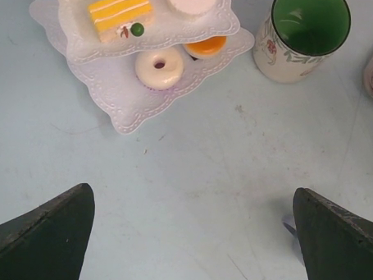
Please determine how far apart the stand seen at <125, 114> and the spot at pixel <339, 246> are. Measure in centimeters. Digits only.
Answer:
42.9
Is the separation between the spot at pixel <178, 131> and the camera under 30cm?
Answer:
No
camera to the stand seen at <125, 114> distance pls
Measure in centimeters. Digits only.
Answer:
50.4
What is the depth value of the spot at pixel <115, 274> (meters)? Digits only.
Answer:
0.476
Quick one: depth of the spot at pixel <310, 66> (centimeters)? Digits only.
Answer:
46.3
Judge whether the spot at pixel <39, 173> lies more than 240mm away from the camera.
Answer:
Yes
